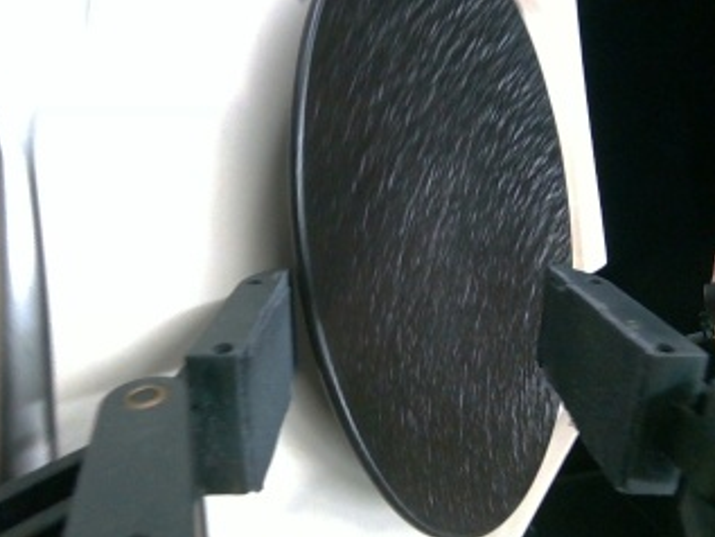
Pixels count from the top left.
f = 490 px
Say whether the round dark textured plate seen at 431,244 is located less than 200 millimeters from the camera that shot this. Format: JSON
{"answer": true}
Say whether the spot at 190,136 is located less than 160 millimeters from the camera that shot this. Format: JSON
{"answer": true}
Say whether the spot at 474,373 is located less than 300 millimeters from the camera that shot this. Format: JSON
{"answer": true}
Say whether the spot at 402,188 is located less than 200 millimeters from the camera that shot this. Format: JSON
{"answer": true}
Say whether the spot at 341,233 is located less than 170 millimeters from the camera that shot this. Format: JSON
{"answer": true}
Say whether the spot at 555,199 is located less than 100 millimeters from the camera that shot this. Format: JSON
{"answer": false}
